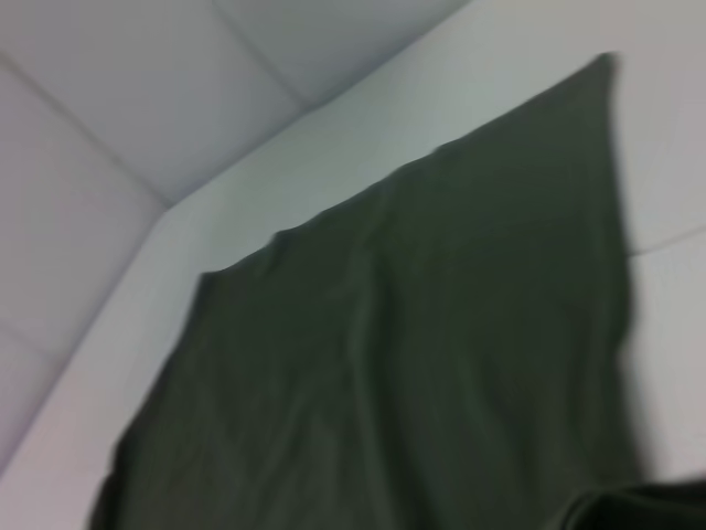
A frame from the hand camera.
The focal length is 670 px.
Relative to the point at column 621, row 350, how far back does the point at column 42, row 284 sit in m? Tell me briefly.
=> Roughly 0.716 meters.
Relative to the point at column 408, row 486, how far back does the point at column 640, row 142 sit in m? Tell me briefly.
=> Roughly 0.072 meters.
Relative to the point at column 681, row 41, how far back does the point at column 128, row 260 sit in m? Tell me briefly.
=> Roughly 0.704 meters.
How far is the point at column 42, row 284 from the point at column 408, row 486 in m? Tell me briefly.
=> About 0.864 meters.
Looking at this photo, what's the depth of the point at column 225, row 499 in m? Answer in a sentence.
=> It's roughly 0.478 meters from the lens.
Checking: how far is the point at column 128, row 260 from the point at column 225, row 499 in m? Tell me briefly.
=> About 0.790 meters, straight-line.
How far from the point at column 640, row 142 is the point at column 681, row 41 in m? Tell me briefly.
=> About 0.105 meters, straight-line.
